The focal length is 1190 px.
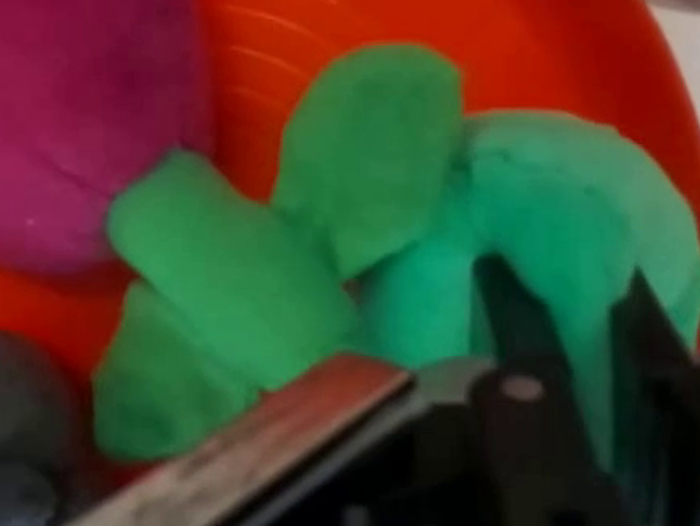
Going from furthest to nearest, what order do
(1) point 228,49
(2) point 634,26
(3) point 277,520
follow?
(1) point 228,49 → (2) point 634,26 → (3) point 277,520

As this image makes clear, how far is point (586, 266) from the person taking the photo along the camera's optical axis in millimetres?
158

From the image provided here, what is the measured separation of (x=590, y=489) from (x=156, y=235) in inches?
3.59

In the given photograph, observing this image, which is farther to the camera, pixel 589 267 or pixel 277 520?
pixel 589 267

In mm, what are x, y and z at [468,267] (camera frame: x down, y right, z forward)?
(1, 17, 166)

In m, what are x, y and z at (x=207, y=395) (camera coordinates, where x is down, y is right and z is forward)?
(0.020, -0.022, 0.181)

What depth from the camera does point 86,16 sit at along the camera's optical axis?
17.4cm

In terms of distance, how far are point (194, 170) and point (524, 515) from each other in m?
0.10

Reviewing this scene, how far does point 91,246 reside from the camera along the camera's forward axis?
0.606ft

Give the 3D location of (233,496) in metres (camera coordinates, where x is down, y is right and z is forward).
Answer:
(0.021, -0.010, 0.108)

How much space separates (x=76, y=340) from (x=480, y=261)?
0.296ft

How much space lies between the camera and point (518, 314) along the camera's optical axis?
151mm

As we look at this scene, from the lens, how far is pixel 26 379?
19.4cm

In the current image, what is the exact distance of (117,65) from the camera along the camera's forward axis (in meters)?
0.18

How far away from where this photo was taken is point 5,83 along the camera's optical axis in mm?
174

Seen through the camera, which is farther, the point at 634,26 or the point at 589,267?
the point at 634,26

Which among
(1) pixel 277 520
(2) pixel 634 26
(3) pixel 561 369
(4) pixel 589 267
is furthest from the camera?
(2) pixel 634 26

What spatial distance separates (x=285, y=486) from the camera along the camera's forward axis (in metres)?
0.11

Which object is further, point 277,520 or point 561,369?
point 561,369

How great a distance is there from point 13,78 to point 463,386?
0.08 metres

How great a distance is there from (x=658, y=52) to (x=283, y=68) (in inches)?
2.66

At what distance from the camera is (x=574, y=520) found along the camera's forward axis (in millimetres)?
98

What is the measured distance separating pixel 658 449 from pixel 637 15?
0.291ft
